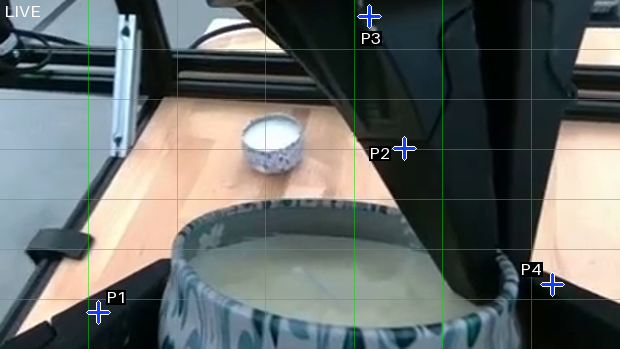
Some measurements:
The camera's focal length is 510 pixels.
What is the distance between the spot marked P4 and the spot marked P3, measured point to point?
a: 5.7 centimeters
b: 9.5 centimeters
a
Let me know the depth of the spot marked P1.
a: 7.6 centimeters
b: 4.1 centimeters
a
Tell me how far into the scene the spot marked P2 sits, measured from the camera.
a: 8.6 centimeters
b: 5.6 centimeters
a
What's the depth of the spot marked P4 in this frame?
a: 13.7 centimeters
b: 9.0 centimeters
b
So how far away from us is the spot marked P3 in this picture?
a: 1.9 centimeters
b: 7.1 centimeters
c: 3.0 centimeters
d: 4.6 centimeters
b
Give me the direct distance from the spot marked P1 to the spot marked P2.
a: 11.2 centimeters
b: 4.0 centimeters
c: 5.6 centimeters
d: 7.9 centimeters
c
